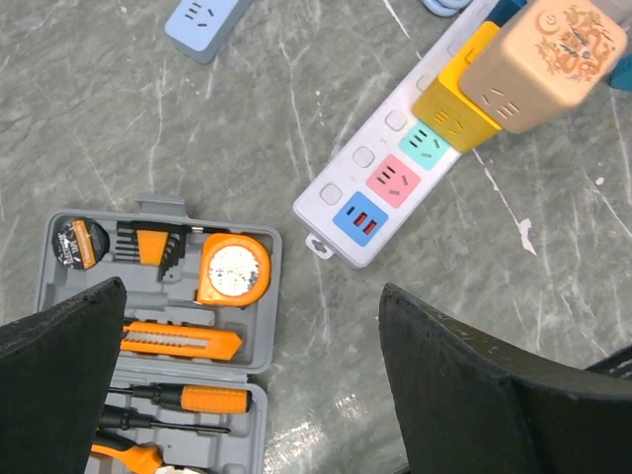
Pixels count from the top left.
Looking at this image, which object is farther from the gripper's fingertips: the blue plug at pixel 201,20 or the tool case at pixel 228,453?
blue plug
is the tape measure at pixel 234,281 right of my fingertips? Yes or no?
No.
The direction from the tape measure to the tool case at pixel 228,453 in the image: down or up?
down
